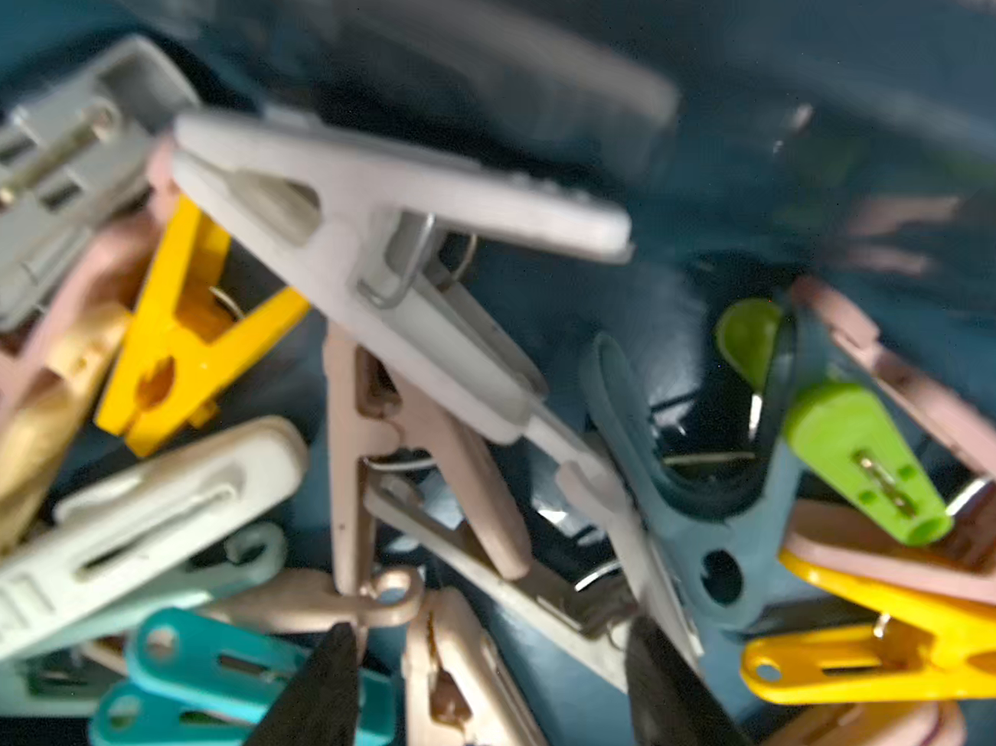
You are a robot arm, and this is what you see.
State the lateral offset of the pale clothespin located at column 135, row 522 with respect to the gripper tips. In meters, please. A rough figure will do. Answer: left by 0.06
